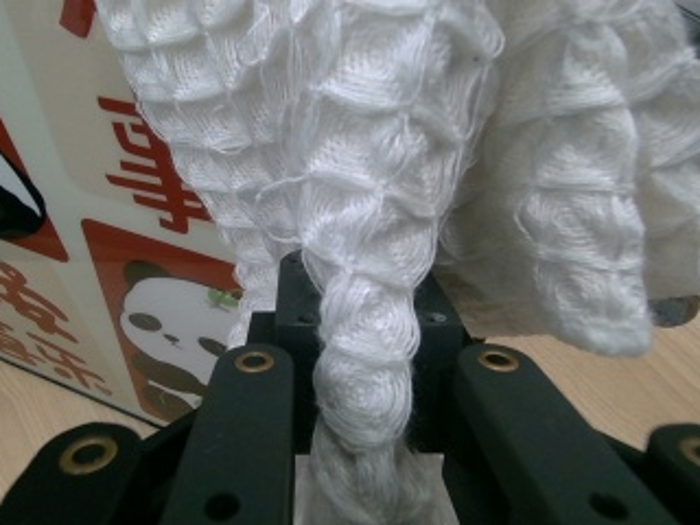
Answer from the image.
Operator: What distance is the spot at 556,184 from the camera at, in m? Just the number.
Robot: 0.076
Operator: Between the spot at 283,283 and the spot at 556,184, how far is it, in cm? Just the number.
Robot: 4.8
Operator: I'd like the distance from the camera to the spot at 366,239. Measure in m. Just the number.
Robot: 0.073
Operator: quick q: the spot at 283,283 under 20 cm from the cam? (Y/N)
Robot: Y
